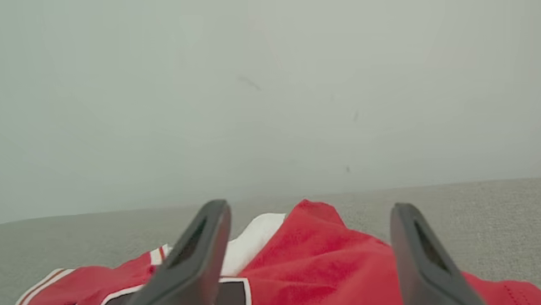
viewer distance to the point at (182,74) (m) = 0.685
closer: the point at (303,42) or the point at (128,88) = point at (303,42)
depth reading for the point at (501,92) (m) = 0.555
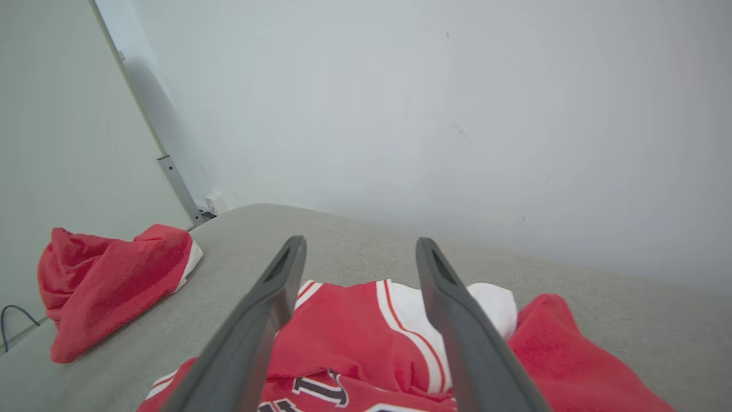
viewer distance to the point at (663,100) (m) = 0.348
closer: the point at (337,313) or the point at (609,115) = point at (337,313)
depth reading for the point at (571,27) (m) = 0.363
